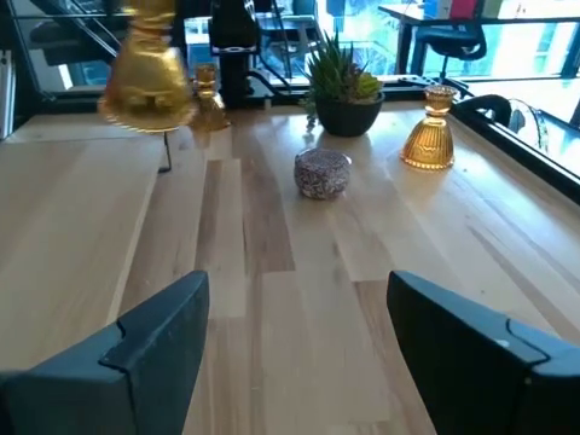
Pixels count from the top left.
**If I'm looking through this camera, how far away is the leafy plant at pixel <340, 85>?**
55.3 centimeters

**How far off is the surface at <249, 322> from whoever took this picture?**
29.2 centimeters

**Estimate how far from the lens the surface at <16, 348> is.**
21.1 centimeters

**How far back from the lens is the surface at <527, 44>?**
350.5 centimeters

